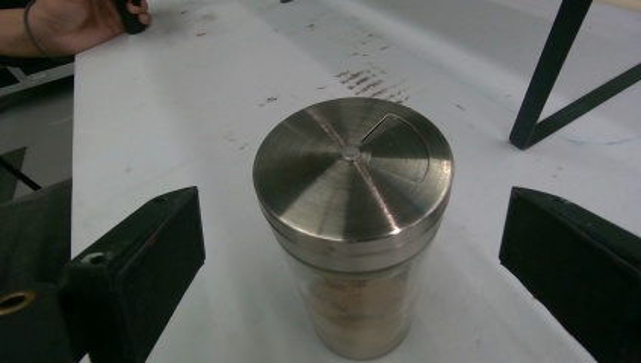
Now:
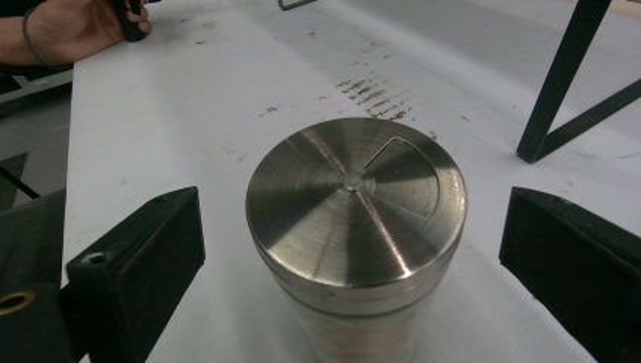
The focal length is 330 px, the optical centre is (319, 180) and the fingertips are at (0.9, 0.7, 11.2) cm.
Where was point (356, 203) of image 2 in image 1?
[353, 171]
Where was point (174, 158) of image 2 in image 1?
[177, 146]
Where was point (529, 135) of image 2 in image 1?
[521, 122]
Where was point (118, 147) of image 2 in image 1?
[122, 136]
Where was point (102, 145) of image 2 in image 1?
[106, 135]
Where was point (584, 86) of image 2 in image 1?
[576, 76]
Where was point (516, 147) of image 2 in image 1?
[508, 134]
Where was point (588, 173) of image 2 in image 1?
[577, 158]
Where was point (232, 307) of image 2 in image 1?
[236, 286]
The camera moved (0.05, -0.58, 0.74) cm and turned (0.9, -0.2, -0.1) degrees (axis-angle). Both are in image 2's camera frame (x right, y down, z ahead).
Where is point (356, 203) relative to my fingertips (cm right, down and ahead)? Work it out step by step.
Same point in image 1: (353, 171)
Lens distortion: small
Without the rotation = (353, 171) rotated by (-0.9, 0.2, 0.1) degrees = (354, 176)
Parallax in y = 176 - 203 = -27 px
Pixels from centre = 176 - 180 = -4 px
Depth = (focal length * move down - pixels from centre * move ahead) / parallax = (330 * (-0.58) - (-4) * 0.74) / (-27) = (-191.4 - (-2.96)) / (-27) = -188.44 / (-27) = 7.0 cm
Right of the camera = (x - centre x) * depth / focal length = (356 - 319) * 7.0 / 330 = 0.8 cm
Down from the camera = (y - centre y) * depth / focal length = (203 - 180) * 7.0 / 330 = 0.5 cm
From the fingertips = (right, down, depth) - fingertips = (0.8, 0.5, 7.0) - (0.9, 0.7, 11.2) = (-0.1, -0.2, -4.2) cm
Would closing now pinch that exact spot? maybe
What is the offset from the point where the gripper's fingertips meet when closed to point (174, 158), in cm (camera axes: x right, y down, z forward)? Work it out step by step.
Same point in image 1: (177, 146)
Lens distortion: small
Without the rotation = (177, 146) rotated by (-0.9, 0.2, 0.1) degrees = (179, 151)
Parallax in y = 151 - 158 = -7 px, too small to triangulate
Depth by eye ≈ 24.8 cm
Right of the camera = (x - centre x) * depth / focal length = (174 - 319) * 24.8 / 330 = -10.9 cm
Down from the camera = (y - centre y) * depth / focal length = (158 - 180) * 24.8 / 330 = -1.7 cm
From the fingertips = (right, down, depth) - fingertips = (-10.9, -1.7, 24.8) - (0.9, 0.7, 11.2) = (-11.8, -2.4, 13.6) cm
Would closing now pinch that exact spot? no
